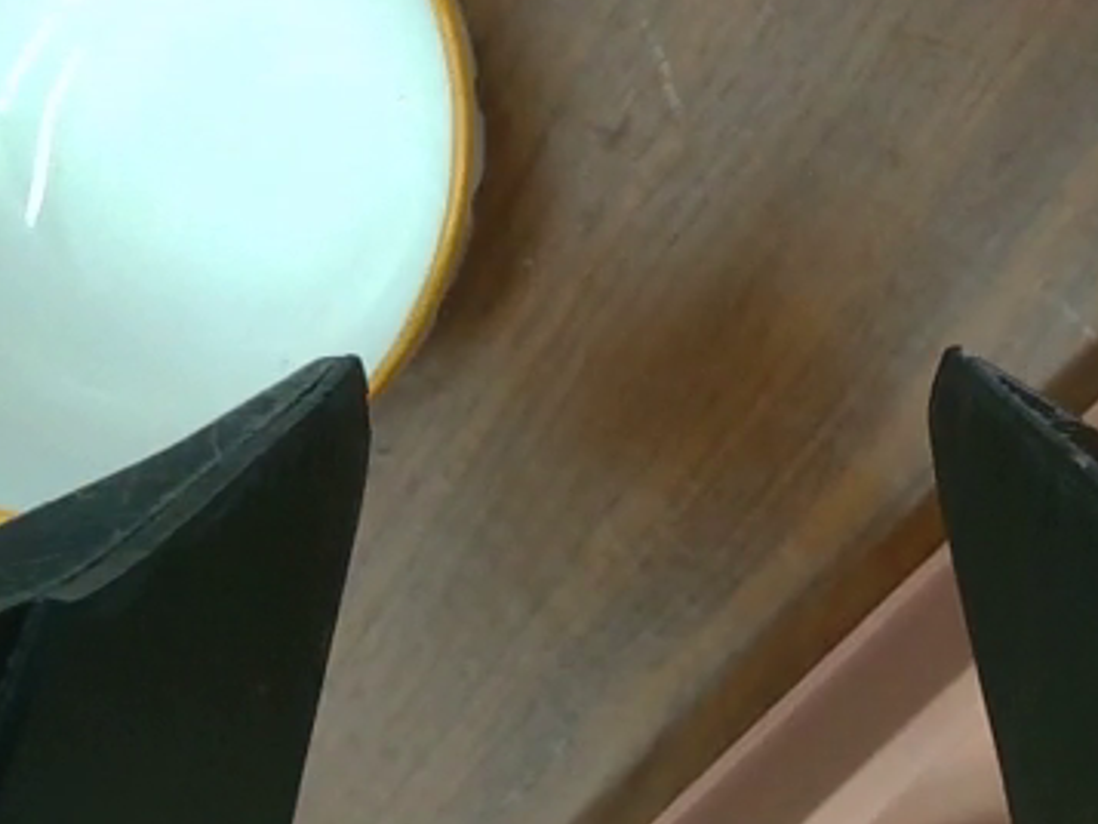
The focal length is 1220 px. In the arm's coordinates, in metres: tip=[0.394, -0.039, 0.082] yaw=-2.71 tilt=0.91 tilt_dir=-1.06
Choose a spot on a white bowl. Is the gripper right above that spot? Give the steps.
White bowl: pixel (84, 112)
Spot straight below the gripper: (689, 354)
Error right in the image ~ -0.100 m
Error up in the image ~ 0.042 m
Image right, in the arm's axes = (cos(yaw), sin(yaw)) = (cos(-2.71), sin(-2.71)) = (-0.908, -0.418)
Image up, in the arm's axes = (-sin(yaw), cos(yaw)) = (0.418, -0.908)
Move = error right * image right + error up * image up = -0.100 * (-0.908, -0.418) + 0.042 * (0.418, -0.908) = (0.108, 0.004) m
New position = tip + move = (0.394, -0.039) + (0.108, 0.004) = (0.502, -0.035) m
Distance to move = sqrt(0.108**2 + 0.004**2) = 0.108 m
Lined up (within 0.02 m)? 0.108 >= 0.02, so no
